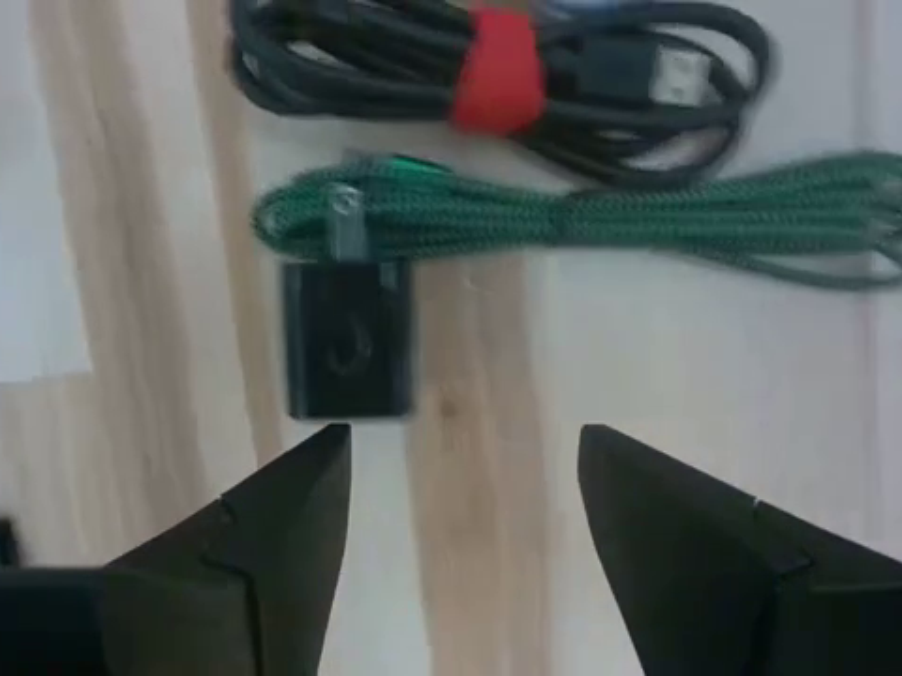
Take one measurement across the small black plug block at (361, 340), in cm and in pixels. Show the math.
Physical size: about 2.9 cm
Opposite edges: (284, 340), (410, 340)
Size in pixels = 410 - 284 = 126 px
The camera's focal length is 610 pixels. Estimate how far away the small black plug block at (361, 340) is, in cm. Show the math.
Distance from the camera = focal length * physical size / size in pixels = 610 * 2.9 / 126 = 14.0 cm
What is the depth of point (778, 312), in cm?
16.9
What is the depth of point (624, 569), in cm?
8.9
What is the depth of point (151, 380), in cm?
17.7
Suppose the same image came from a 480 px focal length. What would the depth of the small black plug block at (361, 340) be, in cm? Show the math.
Distance from the camera = focal length * physical size / size in pixels = 480 * 2.9 / 126 = 11.0 cm
